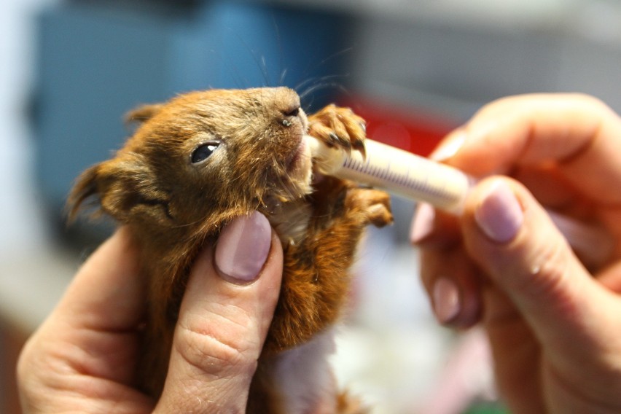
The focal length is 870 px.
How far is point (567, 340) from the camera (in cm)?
18.9
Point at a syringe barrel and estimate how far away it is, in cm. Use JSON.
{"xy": [402, 174], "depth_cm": 17.8}
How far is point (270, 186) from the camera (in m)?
0.169
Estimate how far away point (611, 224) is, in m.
0.221
